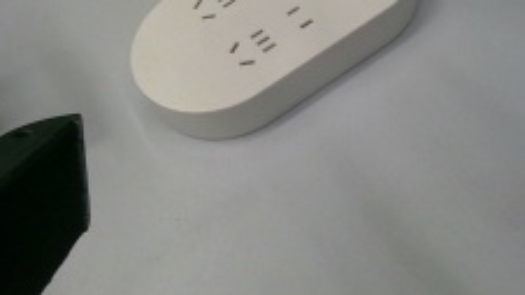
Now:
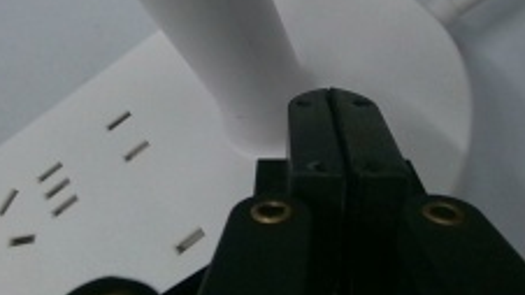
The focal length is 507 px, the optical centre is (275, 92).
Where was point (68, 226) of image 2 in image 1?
[232, 11]
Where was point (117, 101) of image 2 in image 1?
out of view
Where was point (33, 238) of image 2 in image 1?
[214, 16]
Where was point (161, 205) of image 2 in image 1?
[278, 0]
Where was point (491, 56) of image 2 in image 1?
out of view
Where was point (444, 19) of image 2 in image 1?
out of view
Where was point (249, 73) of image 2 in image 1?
out of view
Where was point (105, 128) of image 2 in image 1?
out of view
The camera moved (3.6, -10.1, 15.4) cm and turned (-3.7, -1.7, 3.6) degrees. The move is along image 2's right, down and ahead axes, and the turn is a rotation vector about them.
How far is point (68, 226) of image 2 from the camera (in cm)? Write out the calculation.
Same point in image 1: (232, 11)
Lens distortion: small
With the camera's turn undone = (232, 11) rotated by (3.7, 1.7, -3.6) degrees = (241, -20)
Parallax in y = -20 - 226 = -246 px
Pixels from centre = -20 - 92 = -112 px
Depth = (focal length × move down - pixels from centre × move ahead) / parallax = (507 × (-10.1) - (-112) × 15.4) / (-246) = (-5120.7 - (-1724.8)) / (-246) = -3395.9 / (-246) = 13.8 cm
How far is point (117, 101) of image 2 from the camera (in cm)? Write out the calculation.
Same point in image 1: out of view, so can't triangulate
Depth by eye ≈ 15.4 cm
